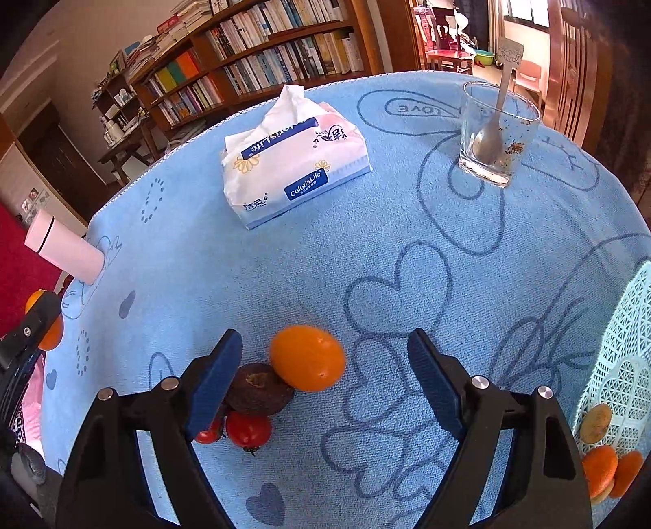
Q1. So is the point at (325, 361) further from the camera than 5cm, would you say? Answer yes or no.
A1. yes

